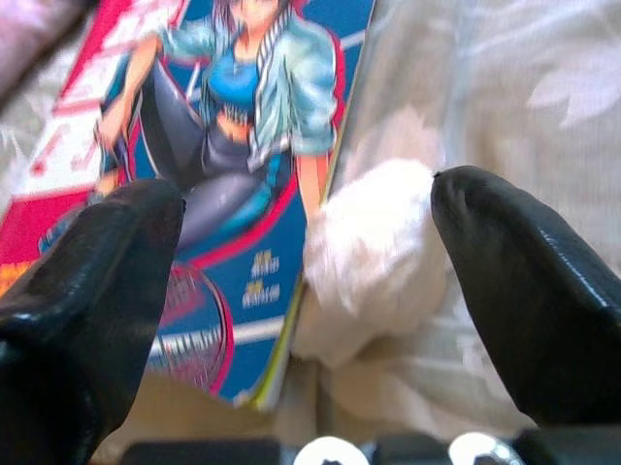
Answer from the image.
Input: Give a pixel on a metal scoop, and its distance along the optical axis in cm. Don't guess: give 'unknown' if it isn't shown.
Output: unknown
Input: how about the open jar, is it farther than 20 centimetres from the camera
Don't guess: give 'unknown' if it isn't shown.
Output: unknown
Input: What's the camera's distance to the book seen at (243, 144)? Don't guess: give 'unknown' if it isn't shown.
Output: 15.9 centimetres
